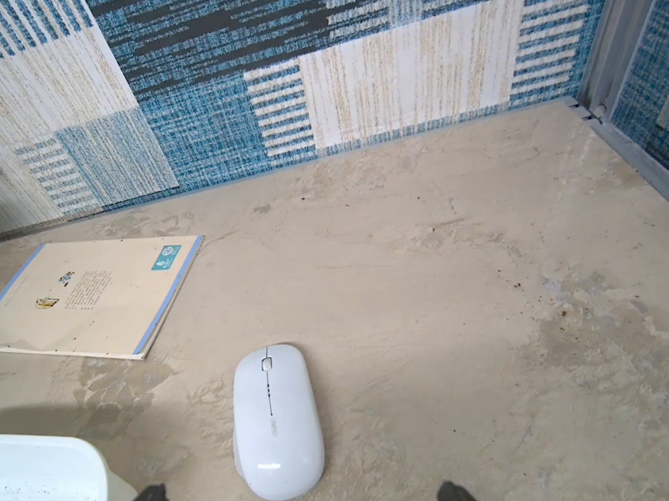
**Question:** Please tell me how long the white mouse is. Use mm.
**Answer:** 107 millimeters.

**Question:** How far away does the white mouse sit from the point where this was shot? Use mm.
**Answer:** 243 millimeters.

**Question:** Estimate the white mouse's real width, not how big it looks in the image. Use mm.
**Answer:** 59 millimeters.

